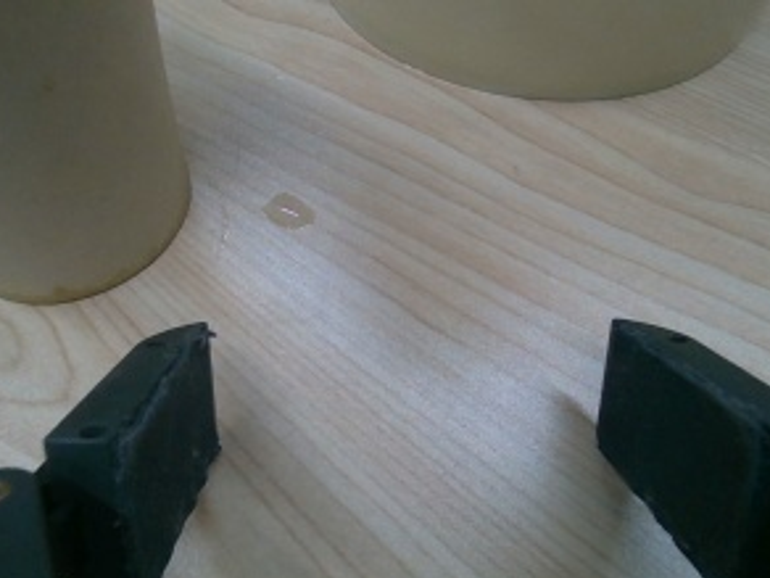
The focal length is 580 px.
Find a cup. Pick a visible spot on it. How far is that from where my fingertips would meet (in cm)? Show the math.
Where the fingertips would meet: at (402, 349), depth ≈ 11.2 cm
Cup: at (539, 48), depth ≈ 13.8 cm
Ahead = object depth − fingertip depth = 13.8 − 11.2 = 2.6 cm
Right of the fingertips ≈ 3.5 cm
Down from the fingertips ≈ -7.1 cm
Straight-line distance = √(ahead² + right² + down²) = √(2.6² + 3.5² + (-7.1)²) = 8.3 cm
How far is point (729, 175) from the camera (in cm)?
13.5
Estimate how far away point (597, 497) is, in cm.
9.9
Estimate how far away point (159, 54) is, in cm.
10.3
